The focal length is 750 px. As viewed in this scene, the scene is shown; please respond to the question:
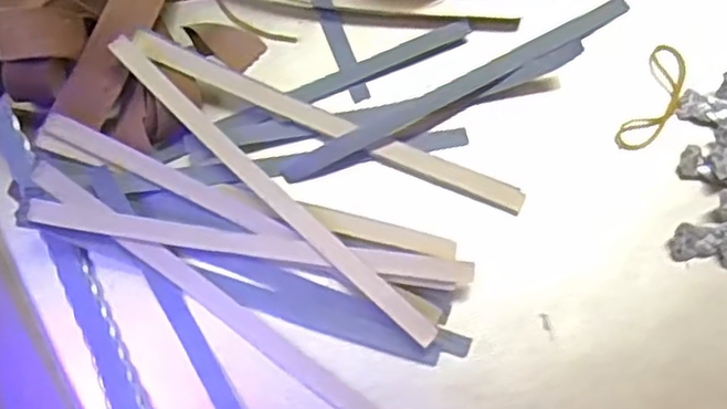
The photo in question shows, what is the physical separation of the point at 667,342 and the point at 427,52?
158mm

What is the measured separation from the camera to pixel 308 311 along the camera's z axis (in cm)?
30.0

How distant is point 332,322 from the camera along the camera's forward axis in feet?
0.979

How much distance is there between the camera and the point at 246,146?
0.311m

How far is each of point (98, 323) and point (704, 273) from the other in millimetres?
242

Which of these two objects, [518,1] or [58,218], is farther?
[518,1]

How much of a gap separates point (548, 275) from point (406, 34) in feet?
0.405

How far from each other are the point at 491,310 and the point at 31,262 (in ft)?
0.613

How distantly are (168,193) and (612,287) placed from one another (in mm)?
184

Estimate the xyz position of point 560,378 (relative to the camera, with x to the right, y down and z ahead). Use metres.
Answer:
(0.077, 0.068, 0.290)

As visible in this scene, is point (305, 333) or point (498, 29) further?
point (498, 29)

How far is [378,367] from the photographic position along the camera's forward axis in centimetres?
29.5

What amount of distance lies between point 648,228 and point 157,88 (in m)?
0.210

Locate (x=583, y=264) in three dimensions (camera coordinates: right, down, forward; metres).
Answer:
(0.090, 0.025, 0.306)

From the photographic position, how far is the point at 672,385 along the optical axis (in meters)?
0.289

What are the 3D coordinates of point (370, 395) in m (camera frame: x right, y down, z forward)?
(0.003, 0.074, 0.292)

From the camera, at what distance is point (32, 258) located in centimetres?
30.3

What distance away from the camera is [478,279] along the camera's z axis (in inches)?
12.02

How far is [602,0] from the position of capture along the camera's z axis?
1.112ft

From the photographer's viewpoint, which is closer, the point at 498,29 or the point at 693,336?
the point at 693,336

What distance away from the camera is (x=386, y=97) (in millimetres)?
328
